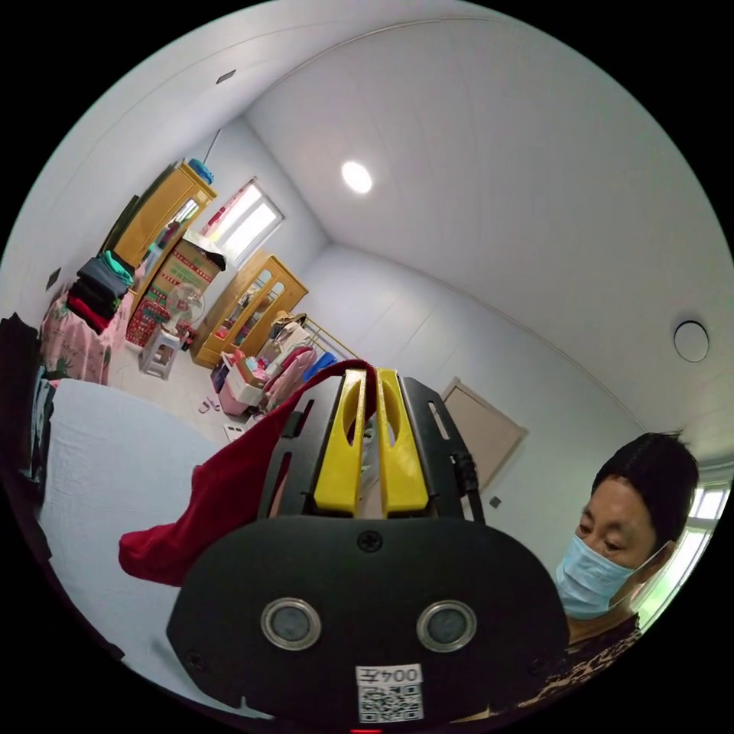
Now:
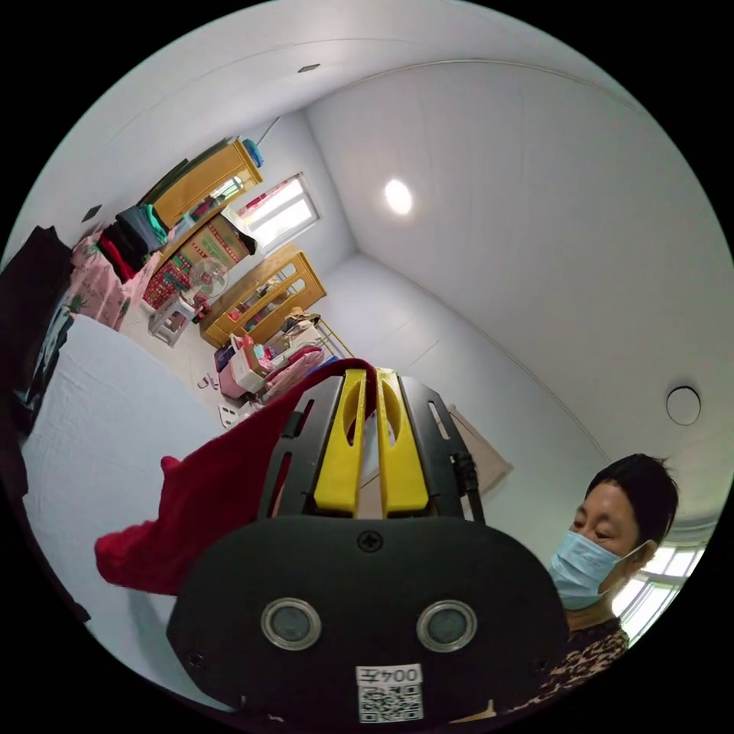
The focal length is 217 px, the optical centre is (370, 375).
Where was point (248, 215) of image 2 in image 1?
[212, 232]
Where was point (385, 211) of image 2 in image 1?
[348, 195]
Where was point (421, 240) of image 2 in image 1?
[391, 216]
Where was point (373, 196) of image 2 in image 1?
[333, 183]
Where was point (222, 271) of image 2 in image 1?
[196, 294]
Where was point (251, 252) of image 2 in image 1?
[222, 268]
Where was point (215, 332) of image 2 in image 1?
[207, 354]
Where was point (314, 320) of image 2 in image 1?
[300, 320]
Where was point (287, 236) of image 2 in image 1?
[256, 243]
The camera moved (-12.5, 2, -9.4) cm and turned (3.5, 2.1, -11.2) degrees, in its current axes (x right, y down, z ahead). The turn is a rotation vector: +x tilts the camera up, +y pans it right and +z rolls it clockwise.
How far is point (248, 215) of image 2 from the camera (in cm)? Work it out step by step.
In image 1: (212, 232)
Lens distortion: too large to triangulate
Estimated depth ≈ 226.3 cm
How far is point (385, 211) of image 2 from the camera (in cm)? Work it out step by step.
In image 1: (348, 195)
Lens distortion: too large to triangulate
Estimated depth ≈ 233.6 cm
